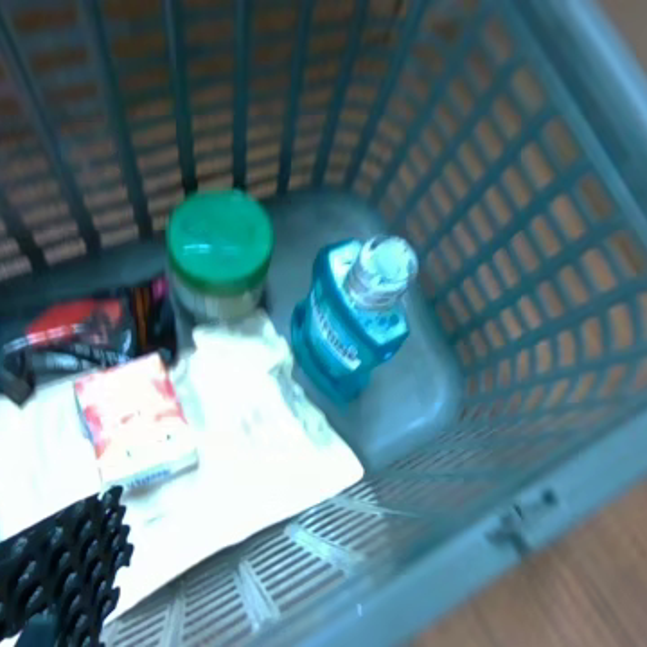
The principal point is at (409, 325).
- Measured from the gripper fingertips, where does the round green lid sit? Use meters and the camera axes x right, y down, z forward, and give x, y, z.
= [-0.117, -0.091, 0.272]
